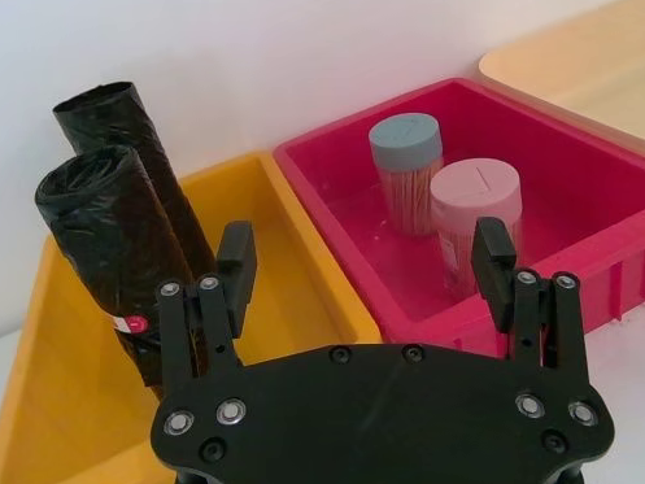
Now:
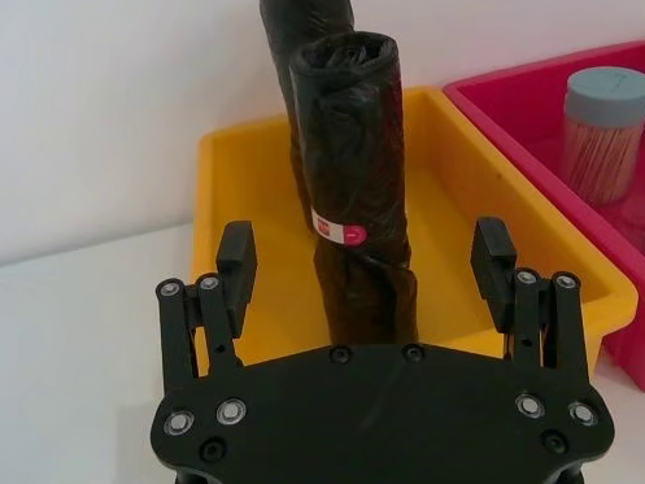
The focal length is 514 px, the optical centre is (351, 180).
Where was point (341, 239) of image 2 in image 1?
[127, 329]
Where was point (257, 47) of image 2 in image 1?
hidden
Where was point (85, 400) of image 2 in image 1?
out of view
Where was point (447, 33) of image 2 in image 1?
[273, 100]
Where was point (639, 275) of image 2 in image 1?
[385, 318]
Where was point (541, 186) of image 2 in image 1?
[331, 241]
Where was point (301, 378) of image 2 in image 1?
on the gripper
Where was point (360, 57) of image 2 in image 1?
[103, 172]
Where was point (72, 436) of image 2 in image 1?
out of view
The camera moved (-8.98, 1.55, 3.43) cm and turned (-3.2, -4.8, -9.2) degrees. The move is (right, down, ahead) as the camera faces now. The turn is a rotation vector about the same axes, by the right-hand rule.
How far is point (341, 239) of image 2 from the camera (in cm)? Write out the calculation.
Match in image 1: (127, 329)
Lens distortion: small
Without the rotation = (127, 329) rotated by (3.2, 4.8, 9.2) degrees = (161, 262)
Parallax in x = 161 - 341 = -180 px
Pixels from centre = 161 - 351 = -190 px
Depth = (focal length · move right - pixels from centre · move ahead) / parallax = (514 · (-8.98) - (-190) · 3.43) / (-180) = (-4615.72 - (-651.7)) / (-180) = -3964.02 / (-180) = 22.0 cm
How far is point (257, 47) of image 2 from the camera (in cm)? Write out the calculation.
Match in image 1: hidden, so can't triangulate
Estimated depth ≈ 35.9 cm
